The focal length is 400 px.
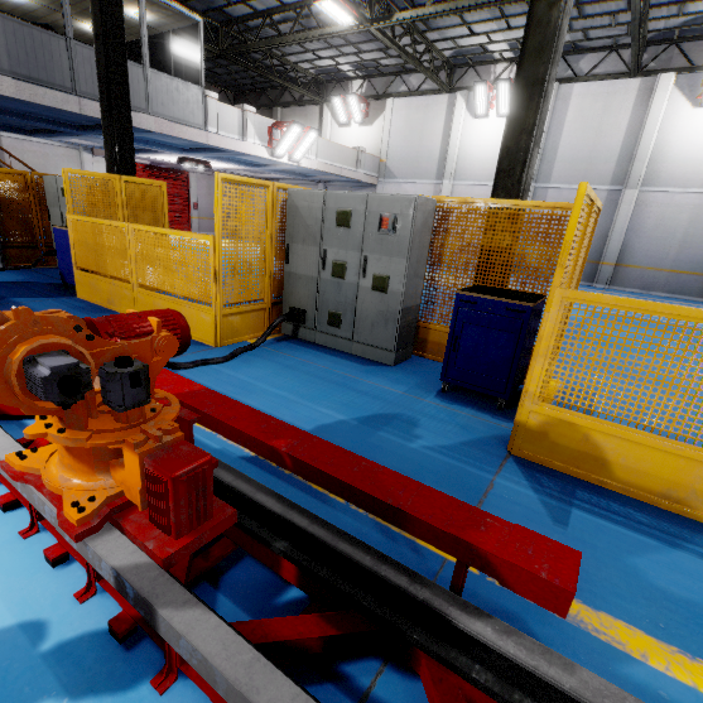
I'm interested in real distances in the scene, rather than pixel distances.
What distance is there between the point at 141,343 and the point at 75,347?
1.11ft

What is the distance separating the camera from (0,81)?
30.0ft

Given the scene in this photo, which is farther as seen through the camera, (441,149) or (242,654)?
(441,149)

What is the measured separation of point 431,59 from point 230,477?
21.3 m

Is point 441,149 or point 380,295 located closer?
point 380,295

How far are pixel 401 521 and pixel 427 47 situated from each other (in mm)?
21099

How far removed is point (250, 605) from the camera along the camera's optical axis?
1.96m

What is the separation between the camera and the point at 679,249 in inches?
669

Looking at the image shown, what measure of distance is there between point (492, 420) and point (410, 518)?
8.98 ft

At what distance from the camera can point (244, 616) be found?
1896 millimetres

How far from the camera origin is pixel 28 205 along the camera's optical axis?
9.86 metres

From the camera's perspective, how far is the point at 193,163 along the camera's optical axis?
19.8 metres

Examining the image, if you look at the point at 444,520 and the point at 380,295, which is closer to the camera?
the point at 444,520

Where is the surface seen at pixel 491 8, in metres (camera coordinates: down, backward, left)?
(-11.86, -14.78, -4.83)

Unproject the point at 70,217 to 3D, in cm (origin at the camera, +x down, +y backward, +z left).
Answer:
(-236, -712, 501)

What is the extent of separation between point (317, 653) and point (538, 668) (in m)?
0.92

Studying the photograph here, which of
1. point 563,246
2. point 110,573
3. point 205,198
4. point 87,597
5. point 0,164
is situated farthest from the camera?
point 205,198

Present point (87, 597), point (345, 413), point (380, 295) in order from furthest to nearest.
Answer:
point (380, 295) → point (345, 413) → point (87, 597)

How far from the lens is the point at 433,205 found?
17.7 ft

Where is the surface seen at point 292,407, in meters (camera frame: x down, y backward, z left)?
(0.58, -4.11, 0.61)

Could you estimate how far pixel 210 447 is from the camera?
3255 mm

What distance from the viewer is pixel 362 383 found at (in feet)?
16.2

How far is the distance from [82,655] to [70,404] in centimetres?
108
